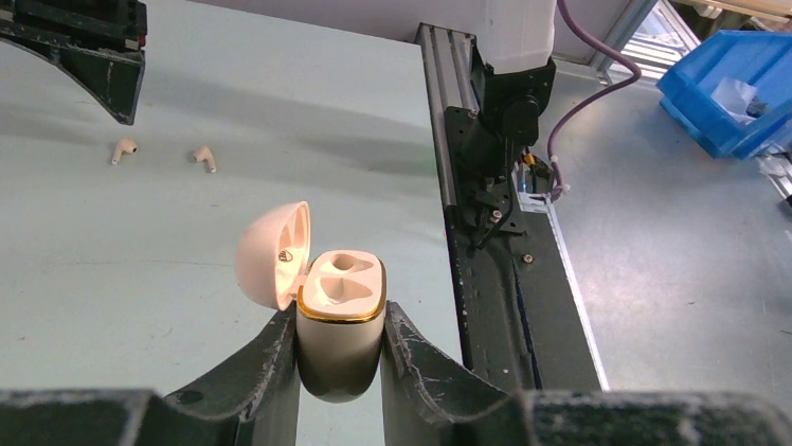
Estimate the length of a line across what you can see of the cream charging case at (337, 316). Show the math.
Real size ≈ 5.0 cm
Opposite edges: (269, 211), (374, 373)
Size in the image = √((374 − 269)² + (373 − 211)²) = 193 px
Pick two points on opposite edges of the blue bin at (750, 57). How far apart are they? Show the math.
Real size ≈ 17.7 cm
Opposite edges: (726, 31), (726, 156)
Size in the image = 156 − 31 = 125 px
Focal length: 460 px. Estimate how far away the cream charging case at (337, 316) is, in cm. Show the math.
Depth = focal length × real size ÷ size in the image = 460 × 5.0 ÷ 193 = 11.9 cm
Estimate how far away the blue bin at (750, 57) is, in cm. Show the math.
Depth = focal length × real size ÷ size in the image = 460 × 17.7 ÷ 125 = 65.1 cm
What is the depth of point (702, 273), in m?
0.507
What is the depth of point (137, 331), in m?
0.350
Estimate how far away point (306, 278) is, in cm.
12.0
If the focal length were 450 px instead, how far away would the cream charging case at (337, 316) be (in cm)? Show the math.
Depth = focal length × real size ÷ size in the image = 450 × 5.0 ÷ 193 = 11.7 cm
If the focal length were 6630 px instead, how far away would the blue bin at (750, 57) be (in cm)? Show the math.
Depth = focal length × real size ÷ size in the image = 6630 × 17.7 ÷ 125 = 938.8 cm
